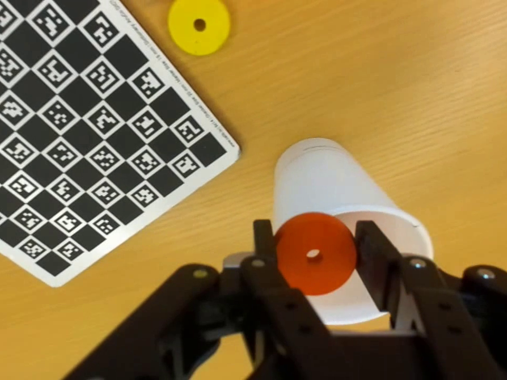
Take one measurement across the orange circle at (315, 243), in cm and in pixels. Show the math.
Physical size: about 3.8 cm
Endpoints: (313, 212), (319, 295)
Size in pixels = sqrt((319 - 313)^2 + (295 - 212)^2) = 83 px
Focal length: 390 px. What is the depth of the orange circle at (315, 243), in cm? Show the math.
Depth = focal length * physical size / size in pixels = 390 * 3.8 / 83 = 17.9 cm
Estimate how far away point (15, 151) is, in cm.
26.3
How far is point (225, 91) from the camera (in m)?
0.263
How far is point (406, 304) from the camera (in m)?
0.108
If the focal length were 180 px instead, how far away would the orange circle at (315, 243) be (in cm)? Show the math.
Depth = focal length * physical size / size in pixels = 180 * 3.8 / 83 = 8.2 cm
